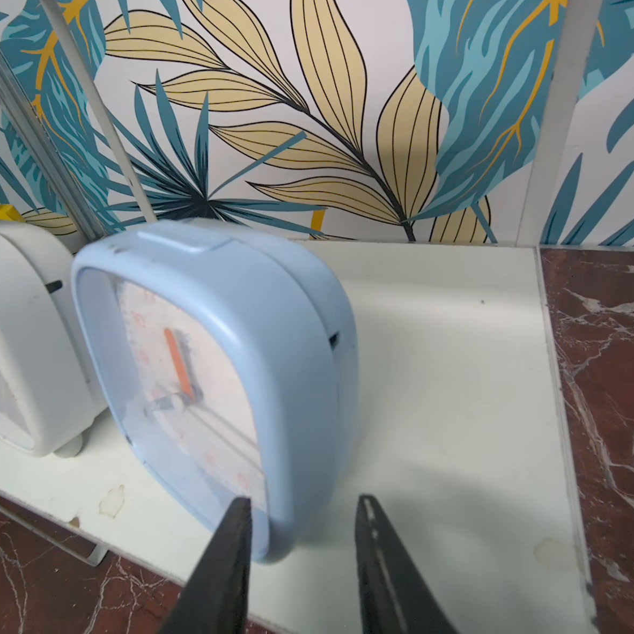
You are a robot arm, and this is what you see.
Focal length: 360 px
Query: distance gripper fingertips→the light blue rounded-square plastic clock?
Result: 5.5 cm
